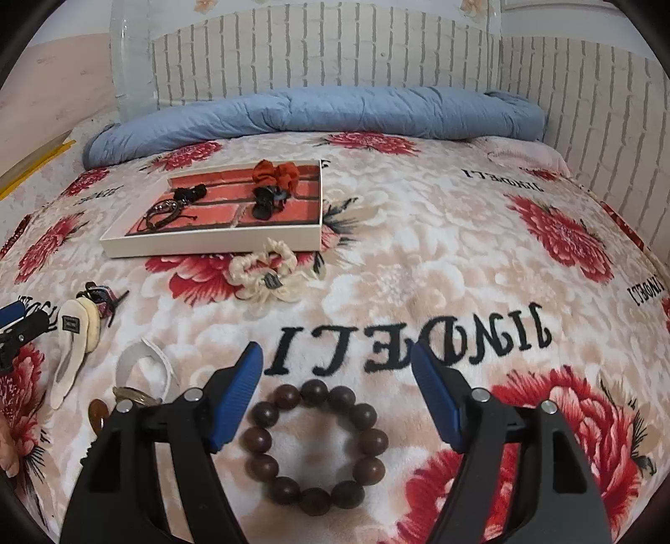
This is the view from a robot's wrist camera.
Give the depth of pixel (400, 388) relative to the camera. 173 mm or so.
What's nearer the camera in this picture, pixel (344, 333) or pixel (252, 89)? Pixel (344, 333) is closer to the camera.
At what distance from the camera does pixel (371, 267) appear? The camera is 277 mm from pixel (371, 267).
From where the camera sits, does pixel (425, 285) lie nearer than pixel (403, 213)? Yes.
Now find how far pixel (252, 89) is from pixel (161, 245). 1123 mm
